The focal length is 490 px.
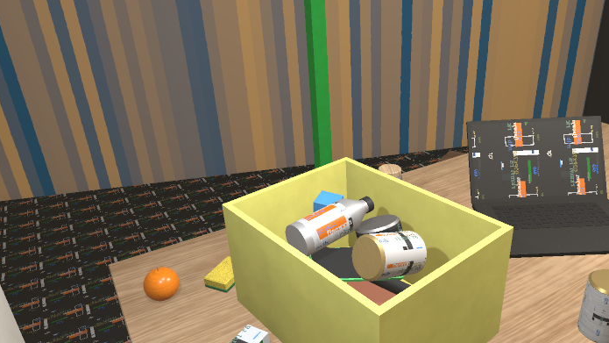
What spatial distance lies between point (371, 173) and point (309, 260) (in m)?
0.32

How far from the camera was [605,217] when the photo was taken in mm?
1137

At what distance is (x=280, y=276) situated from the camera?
79.2cm

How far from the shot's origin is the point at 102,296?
246.2cm

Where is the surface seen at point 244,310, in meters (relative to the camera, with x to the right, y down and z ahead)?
(-0.117, 0.272, 0.958)

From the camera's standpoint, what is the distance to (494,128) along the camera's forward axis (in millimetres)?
1264

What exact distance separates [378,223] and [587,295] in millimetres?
374

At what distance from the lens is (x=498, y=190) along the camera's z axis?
124.7cm

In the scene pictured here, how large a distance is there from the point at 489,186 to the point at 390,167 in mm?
279

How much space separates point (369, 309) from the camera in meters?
0.61

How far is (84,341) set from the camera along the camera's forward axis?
2.18 meters

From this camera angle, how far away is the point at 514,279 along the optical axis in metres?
0.98

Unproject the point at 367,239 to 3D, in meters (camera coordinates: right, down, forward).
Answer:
(0.100, 0.107, 0.767)

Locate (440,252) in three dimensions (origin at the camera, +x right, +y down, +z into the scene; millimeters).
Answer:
(251, 149, 890)

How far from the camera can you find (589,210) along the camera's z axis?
1175mm

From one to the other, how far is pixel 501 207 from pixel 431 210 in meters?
0.44
